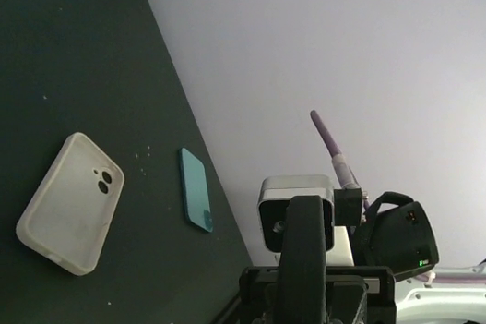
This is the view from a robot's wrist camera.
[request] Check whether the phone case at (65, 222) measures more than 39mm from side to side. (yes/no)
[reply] Yes.
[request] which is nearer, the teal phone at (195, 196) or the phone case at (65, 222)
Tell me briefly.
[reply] Closer: the phone case
